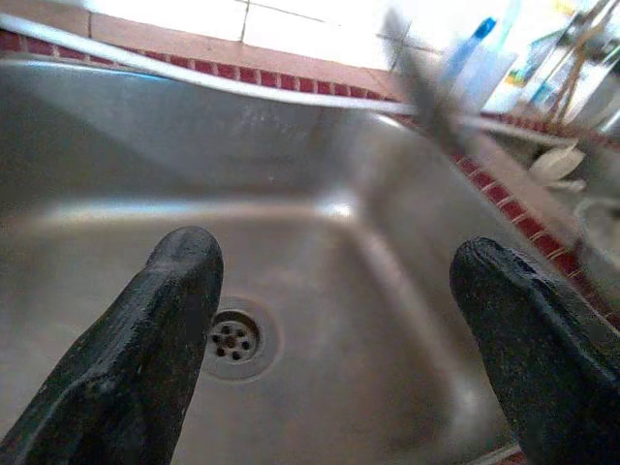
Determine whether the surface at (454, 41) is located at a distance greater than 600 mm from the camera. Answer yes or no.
no
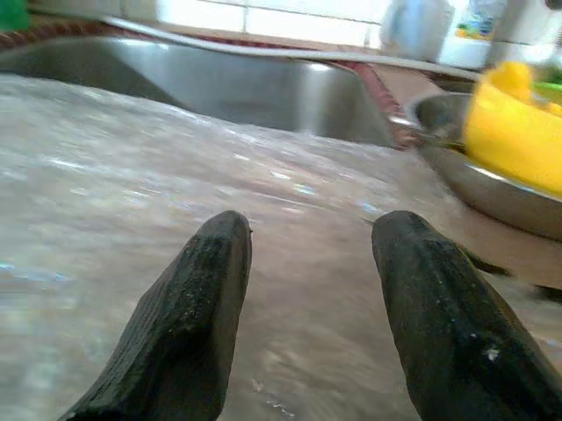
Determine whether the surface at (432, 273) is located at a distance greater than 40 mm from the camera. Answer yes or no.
yes
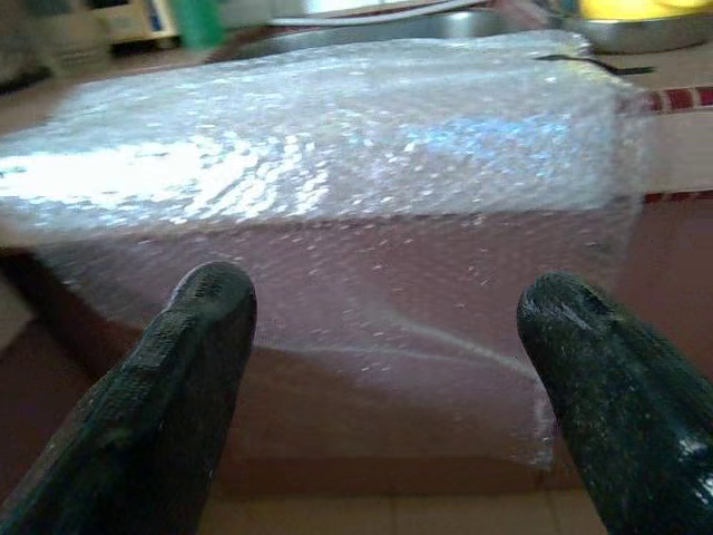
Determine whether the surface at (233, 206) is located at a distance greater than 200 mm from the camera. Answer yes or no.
yes
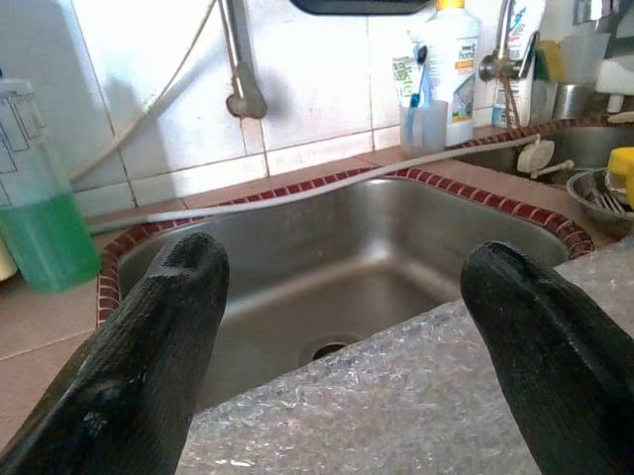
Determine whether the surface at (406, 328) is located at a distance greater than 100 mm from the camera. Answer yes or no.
yes
